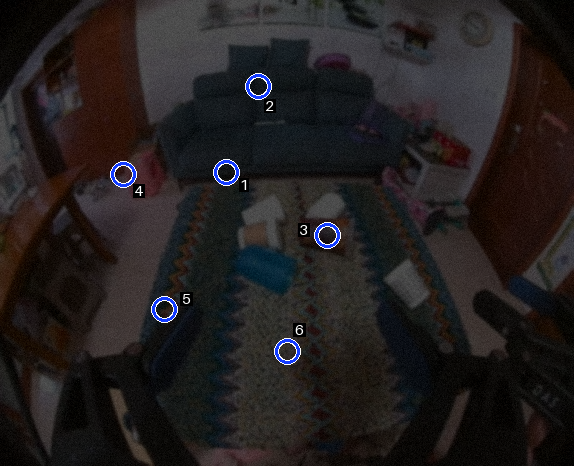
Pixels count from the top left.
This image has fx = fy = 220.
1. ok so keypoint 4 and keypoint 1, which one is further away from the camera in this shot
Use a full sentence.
From the camera's viewpoint, the farther of keypoint 4 and keypoint 1 is keypoint 4.
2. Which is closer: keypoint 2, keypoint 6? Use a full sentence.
Checking keypoint 2 against keypoint 6, the one with less depth is keypoint 6.
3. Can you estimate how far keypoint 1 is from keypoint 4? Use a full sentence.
From keypoint 4 to keypoint 1 it is 153.0 centimetres.
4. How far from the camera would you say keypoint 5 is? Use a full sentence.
From where the picture was taken, keypoint 5 is about 36.6 centimetres away.
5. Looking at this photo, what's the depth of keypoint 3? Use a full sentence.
The camera sees keypoint 3 at a depth of 43.6 centimetres.
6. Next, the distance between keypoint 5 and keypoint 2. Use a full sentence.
The straight-line distance between keypoint 5 and keypoint 2 is 201.0 centimetres.
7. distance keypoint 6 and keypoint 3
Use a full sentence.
Keypoint 3 lies at a distance from keypoint 6 of about 23.4 centimetres.
